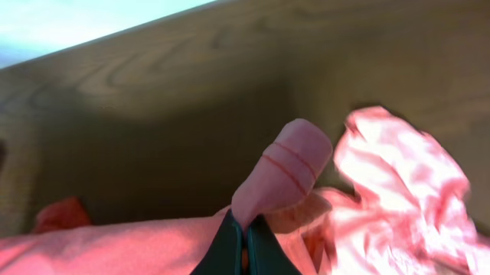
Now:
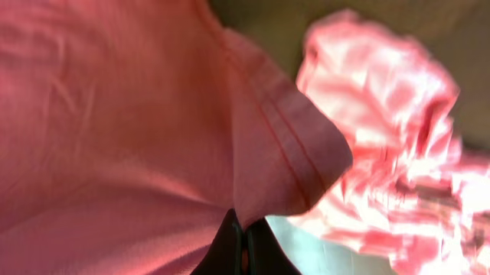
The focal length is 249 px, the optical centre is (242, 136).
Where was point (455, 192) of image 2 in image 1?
[471, 270]
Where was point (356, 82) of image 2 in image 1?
[385, 157]
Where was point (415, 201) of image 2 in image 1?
[431, 270]
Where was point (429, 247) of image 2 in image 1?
out of view
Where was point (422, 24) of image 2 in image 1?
[438, 124]
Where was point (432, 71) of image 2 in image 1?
[447, 160]
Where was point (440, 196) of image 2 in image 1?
[456, 271]
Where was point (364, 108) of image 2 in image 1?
[389, 178]
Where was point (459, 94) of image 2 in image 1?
[471, 183]
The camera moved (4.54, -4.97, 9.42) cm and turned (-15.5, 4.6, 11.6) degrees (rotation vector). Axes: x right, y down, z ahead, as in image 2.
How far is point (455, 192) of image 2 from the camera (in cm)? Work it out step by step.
Match in image 1: (471, 270)
Lens distortion: small
Corrected for the turn = (471, 270) rotated by (15.5, -4.6, -11.6) degrees = (435, 149)
Disparity in y = 149 - 192 = -43 px
Pixels from centre = 149 - 136 = 13 px
Depth = (focal length * move down - pixels from centre * move ahead) / disparity = (249 * (-4.97) - 13 * 9.42) / (-43) = (-1237.53 - 122.46) / (-43) = -1359.99 / (-43) = 31.6 cm
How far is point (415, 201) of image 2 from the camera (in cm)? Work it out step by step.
Match in image 1: (431, 270)
Lens distortion: small
Corrected for the turn = (431, 270) rotated by (15.5, -4.6, -11.6) degrees = (402, 156)
Disparity in y = 156 - 201 = -45 px
Pixels from centre = 156 - 136 = 20 px
Depth = (focal length * move down - pixels from centre * move ahead) / disparity = (249 * (-4.97) - 20 * 9.42) / (-45) = (-1237.53 - 188.4) / (-45) = -1425.93 / (-45) = 31.7 cm
